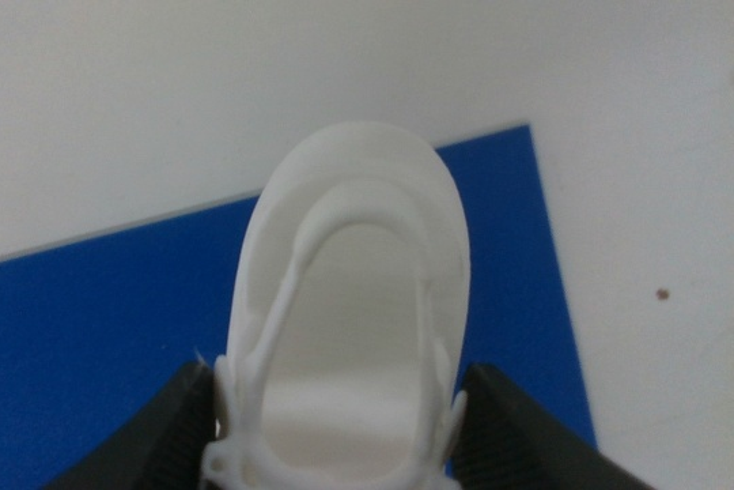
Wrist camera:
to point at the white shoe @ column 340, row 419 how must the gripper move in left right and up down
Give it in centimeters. right by 0.3 / down by 0.4
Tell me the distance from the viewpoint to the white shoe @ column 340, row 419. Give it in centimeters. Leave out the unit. 12.4
